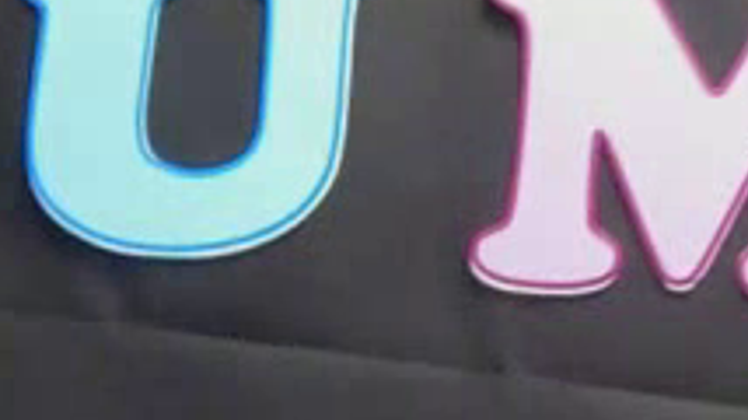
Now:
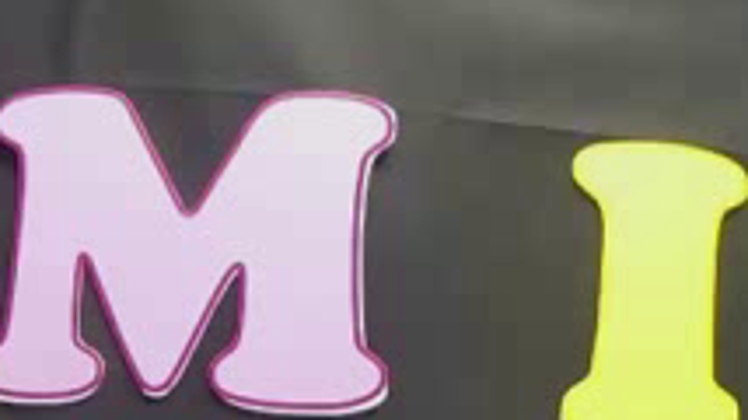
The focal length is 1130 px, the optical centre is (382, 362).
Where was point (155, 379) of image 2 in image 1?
[679, 271]
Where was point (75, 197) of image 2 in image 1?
[587, 70]
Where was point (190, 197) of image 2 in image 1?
[716, 75]
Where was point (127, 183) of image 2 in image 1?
[646, 57]
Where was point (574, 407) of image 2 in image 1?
out of view
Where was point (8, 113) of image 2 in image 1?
out of view
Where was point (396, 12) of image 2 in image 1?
out of view
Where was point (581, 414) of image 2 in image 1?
out of view
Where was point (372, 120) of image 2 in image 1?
out of view
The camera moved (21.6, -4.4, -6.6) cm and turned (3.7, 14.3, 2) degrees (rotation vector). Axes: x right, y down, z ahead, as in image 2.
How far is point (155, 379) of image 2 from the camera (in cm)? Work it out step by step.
Same point in image 1: (679, 271)
Lens distortion: too large to triangulate
Depth ≈ 96.8 cm
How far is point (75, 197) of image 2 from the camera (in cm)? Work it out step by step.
Same point in image 1: (587, 70)
Lens distortion: too large to triangulate
Depth ≈ 97.2 cm
